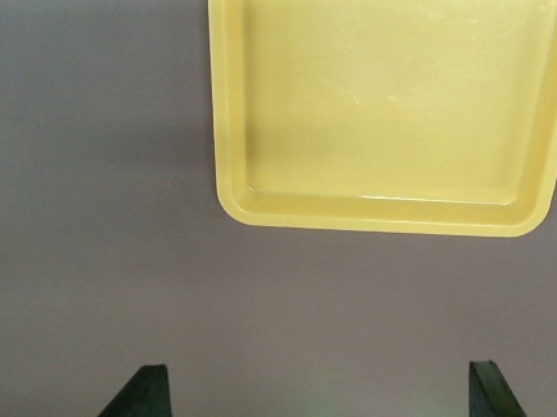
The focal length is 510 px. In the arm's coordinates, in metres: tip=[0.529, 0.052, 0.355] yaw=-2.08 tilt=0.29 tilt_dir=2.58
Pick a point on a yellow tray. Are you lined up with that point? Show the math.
Yellow tray: pixel (233, 80)
Spot straight below the gripper: (343, 100)
Offset right in the image ≈ -0.100 m
Offset up in the image ≈ 0.023 m
Image right, in the arm's axes = (cos(yaw), sin(yaw)) = (cos(-2.08), sin(-2.08)) = (-0.487, -0.873)
Image up, in the arm's axes = (-sin(yaw), cos(yaw)) = (0.873, -0.487)
Move = offset right * image right + offset up * image up = -0.100 * (-0.487, -0.873) + 0.023 * (0.873, -0.487) = (0.069, 0.076) m
Target = tip + move = (0.529, 0.052) + (0.069, 0.076) = (0.598, 0.128) m
Length of the move = sqrt(0.069^2 + 0.076^2) = 0.103 m
Lined up (within 0.02 m)? 0.103 >= 0.02, so no
